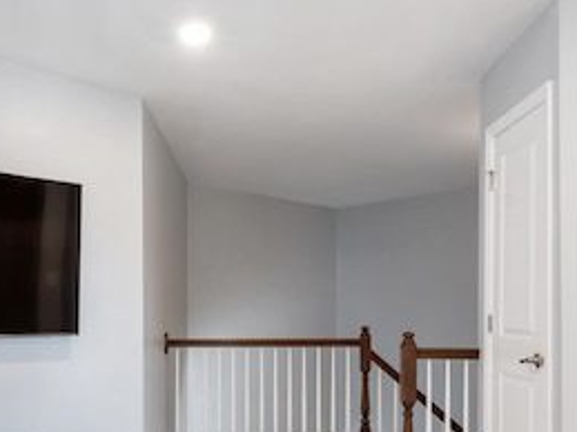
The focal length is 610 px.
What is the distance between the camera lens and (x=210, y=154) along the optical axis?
16.8ft

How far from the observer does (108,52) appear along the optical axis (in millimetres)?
3057

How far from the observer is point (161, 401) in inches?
165

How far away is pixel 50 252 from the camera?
3.09m

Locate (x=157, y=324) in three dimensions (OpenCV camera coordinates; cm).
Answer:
(-93, 76, 413)

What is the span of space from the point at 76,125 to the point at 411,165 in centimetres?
326

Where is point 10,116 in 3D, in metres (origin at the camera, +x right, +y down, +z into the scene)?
(-1.43, -0.50, 3.07)

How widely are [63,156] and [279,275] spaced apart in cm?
404

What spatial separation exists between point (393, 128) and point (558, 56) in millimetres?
1888

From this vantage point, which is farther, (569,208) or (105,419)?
(105,419)

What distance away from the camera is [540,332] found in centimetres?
274

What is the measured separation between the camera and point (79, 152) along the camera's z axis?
3.35 metres

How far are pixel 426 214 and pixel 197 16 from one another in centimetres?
482

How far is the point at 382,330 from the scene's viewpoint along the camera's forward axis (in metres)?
7.35

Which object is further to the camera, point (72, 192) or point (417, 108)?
point (417, 108)

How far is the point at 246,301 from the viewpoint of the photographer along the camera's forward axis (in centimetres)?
657

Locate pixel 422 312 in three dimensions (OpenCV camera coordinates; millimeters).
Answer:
(1442, 1116, 7016)

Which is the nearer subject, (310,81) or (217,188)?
(310,81)

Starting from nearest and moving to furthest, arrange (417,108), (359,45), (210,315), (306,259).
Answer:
(359,45), (417,108), (210,315), (306,259)

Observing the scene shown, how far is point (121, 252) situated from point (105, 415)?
3.11 ft

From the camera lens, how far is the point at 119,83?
3.45m

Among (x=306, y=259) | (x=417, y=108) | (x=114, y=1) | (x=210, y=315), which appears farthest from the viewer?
(x=306, y=259)

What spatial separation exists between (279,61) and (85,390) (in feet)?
6.67
